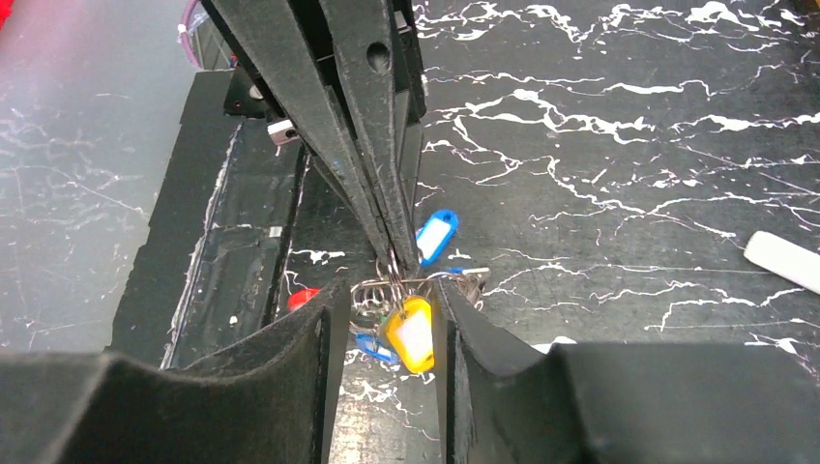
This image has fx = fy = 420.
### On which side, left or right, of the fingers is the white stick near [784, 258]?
Right for the white stick near [784, 258].

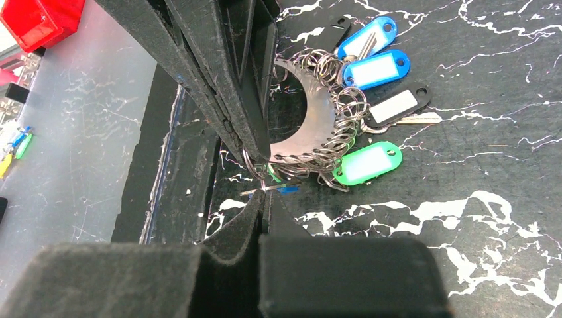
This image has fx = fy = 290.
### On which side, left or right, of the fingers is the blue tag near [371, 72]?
Right for the blue tag near [371, 72].

